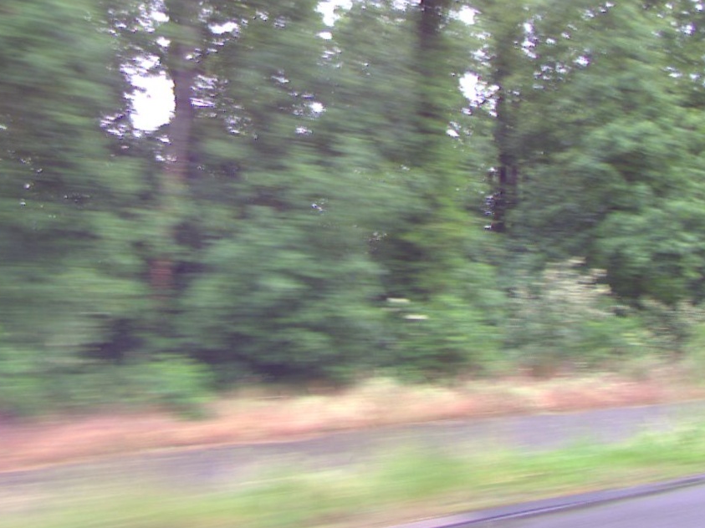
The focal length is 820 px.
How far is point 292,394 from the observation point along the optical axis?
13.3 metres

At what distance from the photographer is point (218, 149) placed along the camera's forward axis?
1543 cm

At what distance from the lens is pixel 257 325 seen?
13723 millimetres

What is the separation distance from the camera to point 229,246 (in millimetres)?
13131

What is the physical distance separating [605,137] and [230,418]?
14804 millimetres

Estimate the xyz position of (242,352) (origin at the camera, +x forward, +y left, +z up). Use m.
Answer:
(14.23, 1.92, -1.47)

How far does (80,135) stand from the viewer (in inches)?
533

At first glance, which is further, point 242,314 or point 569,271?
point 569,271

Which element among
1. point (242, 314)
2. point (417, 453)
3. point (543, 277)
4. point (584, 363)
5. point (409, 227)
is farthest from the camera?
point (543, 277)

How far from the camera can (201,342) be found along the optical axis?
563 inches

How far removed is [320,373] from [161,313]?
15.3 feet

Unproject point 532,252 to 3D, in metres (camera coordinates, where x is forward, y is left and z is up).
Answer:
(23.25, -4.57, 0.27)

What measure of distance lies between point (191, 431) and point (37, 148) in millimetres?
5405

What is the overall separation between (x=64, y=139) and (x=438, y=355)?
293 inches

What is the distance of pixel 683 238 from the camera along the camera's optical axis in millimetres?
21266

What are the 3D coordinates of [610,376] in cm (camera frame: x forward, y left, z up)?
(1649, -462, -201)

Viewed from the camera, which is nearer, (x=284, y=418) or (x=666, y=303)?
(x=284, y=418)

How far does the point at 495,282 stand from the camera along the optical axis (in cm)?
2268

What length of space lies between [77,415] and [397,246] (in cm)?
859

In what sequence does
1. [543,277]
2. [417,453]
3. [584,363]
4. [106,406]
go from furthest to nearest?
[543,277]
[584,363]
[106,406]
[417,453]

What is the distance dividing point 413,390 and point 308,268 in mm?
2505

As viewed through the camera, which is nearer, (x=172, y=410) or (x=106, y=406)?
(x=172, y=410)

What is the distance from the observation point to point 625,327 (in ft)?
65.4
